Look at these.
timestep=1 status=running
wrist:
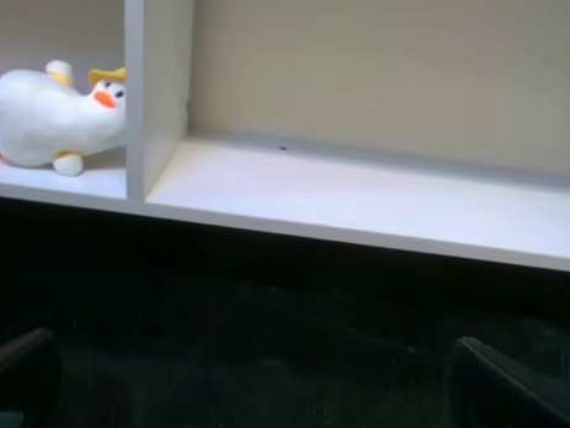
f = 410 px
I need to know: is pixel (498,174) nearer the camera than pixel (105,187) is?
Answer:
No.
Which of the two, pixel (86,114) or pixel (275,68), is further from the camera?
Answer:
Pixel (275,68).
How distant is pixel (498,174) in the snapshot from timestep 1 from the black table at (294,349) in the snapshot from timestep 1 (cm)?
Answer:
34.2 cm.
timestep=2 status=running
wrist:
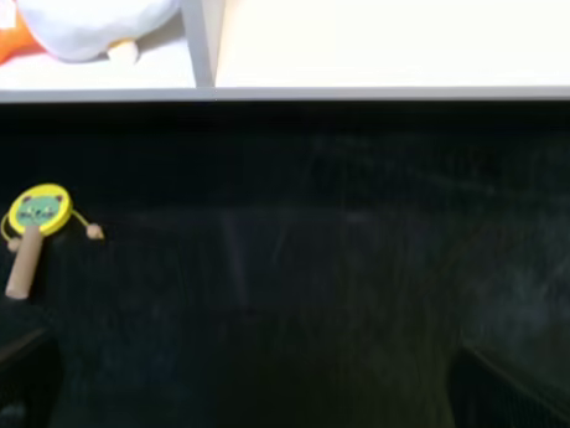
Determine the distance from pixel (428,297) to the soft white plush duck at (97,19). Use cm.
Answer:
30.3 cm.
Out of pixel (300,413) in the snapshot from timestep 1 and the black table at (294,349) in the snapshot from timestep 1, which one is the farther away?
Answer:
The black table at (294,349) in the snapshot from timestep 1.
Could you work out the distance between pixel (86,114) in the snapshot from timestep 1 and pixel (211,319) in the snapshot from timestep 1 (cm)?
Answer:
18.8 cm.
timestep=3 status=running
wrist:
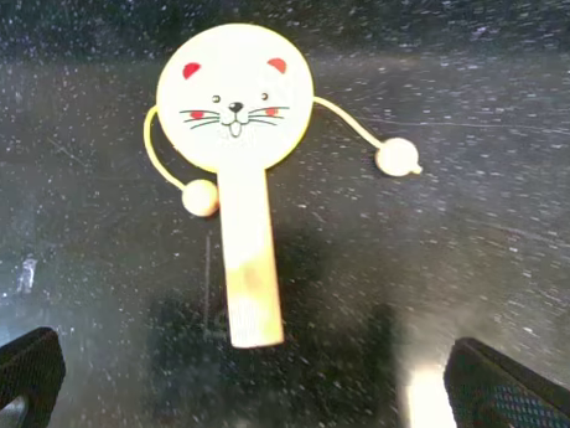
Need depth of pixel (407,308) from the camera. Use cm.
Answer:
13.3 cm.
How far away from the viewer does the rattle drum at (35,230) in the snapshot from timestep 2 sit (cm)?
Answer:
31.0 cm.
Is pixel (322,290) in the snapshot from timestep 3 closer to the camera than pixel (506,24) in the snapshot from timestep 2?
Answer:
Yes.
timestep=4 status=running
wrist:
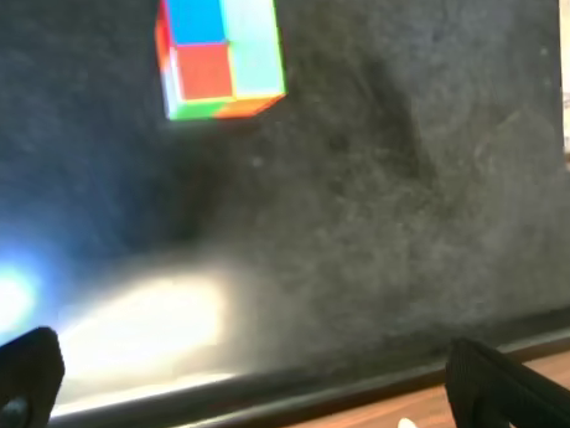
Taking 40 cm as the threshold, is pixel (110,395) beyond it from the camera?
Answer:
No.
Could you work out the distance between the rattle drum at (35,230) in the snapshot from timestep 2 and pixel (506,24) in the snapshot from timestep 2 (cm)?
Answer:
41.0 cm.
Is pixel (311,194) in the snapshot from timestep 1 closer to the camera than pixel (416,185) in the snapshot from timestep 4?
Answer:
No.
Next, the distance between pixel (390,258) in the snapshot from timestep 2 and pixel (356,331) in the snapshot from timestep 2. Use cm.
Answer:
6.5 cm.
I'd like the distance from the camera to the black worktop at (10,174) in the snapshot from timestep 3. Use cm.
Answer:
13.5 cm.
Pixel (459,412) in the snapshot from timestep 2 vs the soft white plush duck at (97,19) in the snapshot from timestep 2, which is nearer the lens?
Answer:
Pixel (459,412) in the snapshot from timestep 2.
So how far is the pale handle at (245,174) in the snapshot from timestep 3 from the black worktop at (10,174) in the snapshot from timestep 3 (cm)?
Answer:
8.5 cm.
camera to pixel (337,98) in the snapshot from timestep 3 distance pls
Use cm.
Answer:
14.0 cm.
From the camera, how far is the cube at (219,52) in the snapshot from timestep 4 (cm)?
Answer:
18.0 cm.
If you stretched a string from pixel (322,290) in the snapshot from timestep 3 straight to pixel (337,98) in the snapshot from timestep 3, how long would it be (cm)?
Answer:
6.5 cm.
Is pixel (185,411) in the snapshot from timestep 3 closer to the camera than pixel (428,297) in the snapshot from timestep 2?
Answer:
Yes.
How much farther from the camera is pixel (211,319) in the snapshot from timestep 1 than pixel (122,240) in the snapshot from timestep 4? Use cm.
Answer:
11.4 cm.
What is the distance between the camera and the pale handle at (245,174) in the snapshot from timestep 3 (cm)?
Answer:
12.3 cm.
